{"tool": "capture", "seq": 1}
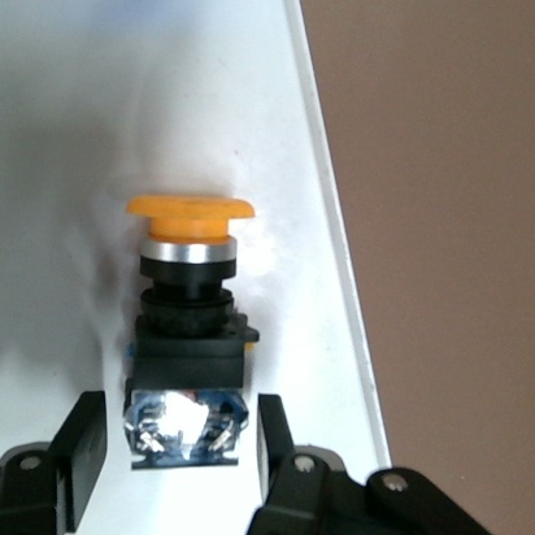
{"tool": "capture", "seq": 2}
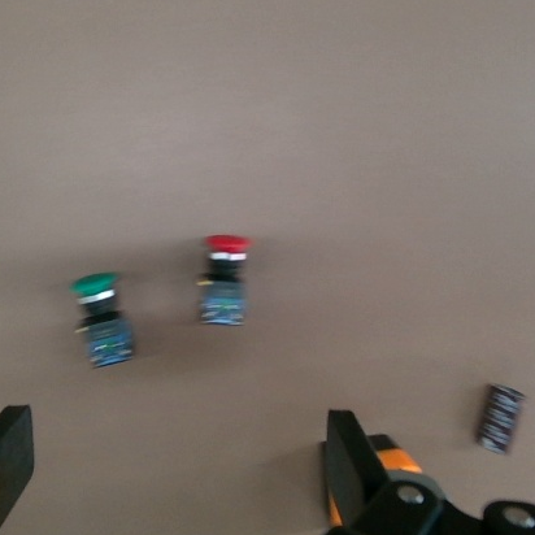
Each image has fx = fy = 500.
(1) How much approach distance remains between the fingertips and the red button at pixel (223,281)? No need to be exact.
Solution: 283 millimetres along the approach axis.
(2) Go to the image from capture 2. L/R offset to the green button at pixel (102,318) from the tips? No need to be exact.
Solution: Close to 89 millimetres to the left.
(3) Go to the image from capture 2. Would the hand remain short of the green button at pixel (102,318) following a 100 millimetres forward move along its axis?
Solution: yes
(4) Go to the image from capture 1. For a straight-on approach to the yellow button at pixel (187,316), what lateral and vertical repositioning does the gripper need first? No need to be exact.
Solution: The move is 2 millimetres to the right and 37 millimetres up.
